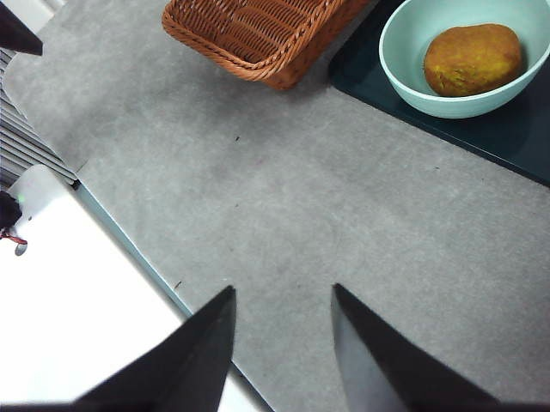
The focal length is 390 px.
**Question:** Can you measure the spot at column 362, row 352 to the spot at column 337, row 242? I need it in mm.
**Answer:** They're about 234 mm apart.

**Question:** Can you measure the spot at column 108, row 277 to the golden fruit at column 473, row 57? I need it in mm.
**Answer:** They're about 378 mm apart.

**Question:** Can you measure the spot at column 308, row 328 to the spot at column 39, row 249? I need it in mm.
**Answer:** They're about 329 mm apart.

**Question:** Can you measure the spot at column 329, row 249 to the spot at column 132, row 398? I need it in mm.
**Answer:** They're about 261 mm apart.

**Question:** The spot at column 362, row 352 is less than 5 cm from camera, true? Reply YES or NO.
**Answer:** NO

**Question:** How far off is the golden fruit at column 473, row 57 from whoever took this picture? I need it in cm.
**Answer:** I'd estimate 28.8 cm.

